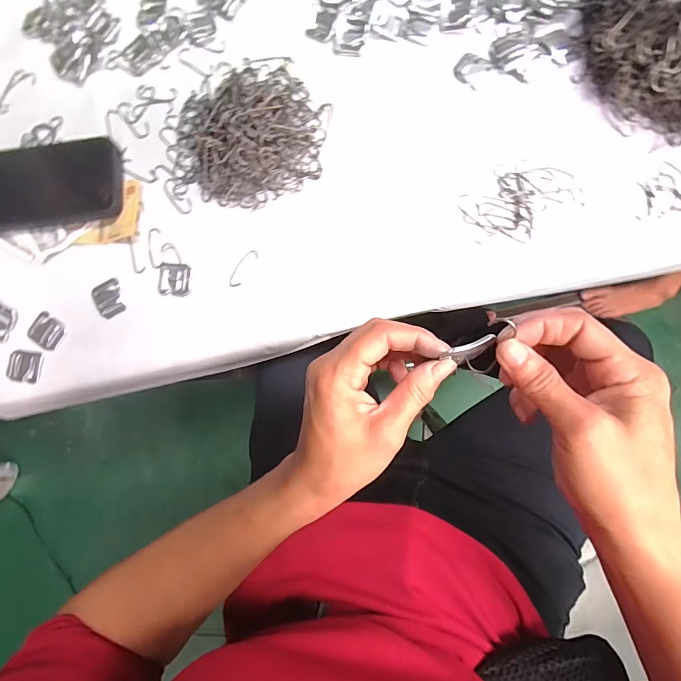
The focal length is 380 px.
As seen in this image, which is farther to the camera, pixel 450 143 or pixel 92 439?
pixel 92 439

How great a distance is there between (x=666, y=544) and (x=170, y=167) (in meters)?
0.47

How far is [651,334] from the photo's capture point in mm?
1132

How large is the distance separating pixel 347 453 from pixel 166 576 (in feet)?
0.46

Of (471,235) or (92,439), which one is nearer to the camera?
(471,235)

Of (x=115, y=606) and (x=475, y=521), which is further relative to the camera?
(x=475, y=521)

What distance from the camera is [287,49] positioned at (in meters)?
0.39

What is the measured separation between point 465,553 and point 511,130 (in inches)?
14.88

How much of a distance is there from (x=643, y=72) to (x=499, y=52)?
124mm

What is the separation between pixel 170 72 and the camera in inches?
15.70

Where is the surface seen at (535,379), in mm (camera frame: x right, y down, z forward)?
(98, 19, 192)

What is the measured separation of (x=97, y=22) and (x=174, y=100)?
12.7 centimetres

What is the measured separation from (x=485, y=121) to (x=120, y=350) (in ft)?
1.36

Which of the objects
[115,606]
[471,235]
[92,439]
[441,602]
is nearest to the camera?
[115,606]

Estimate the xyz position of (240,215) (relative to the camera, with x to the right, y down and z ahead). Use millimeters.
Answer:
(-98, -123, 374)

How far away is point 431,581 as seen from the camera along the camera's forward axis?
0.28 metres

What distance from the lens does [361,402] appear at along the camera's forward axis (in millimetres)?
211

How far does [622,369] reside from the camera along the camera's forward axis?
184mm

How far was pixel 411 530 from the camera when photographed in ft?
0.98

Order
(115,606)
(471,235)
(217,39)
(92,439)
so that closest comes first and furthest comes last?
(115,606)
(471,235)
(217,39)
(92,439)

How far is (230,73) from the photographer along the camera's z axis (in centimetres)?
38.3

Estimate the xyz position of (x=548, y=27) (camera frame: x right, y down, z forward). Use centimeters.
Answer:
(20.0, -30.0, 36.7)

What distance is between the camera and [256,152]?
1.162 feet
